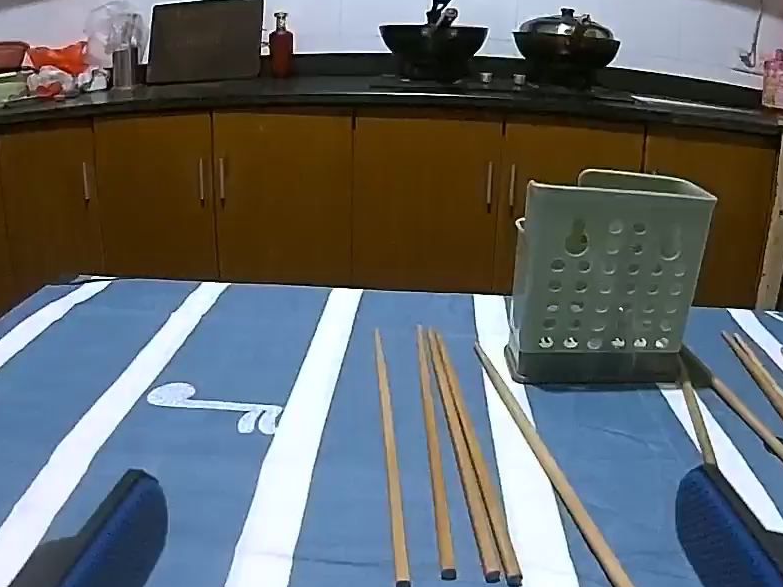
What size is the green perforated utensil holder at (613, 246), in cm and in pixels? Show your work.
Physical span ≈ 15.5 cm
Edge pixels: (601, 382), (620, 172)
Span in the image = √((620 − 601)² + (382 − 172)²) = 211 px
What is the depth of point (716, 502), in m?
0.095
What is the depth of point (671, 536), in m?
0.279
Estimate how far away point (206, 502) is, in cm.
29.0
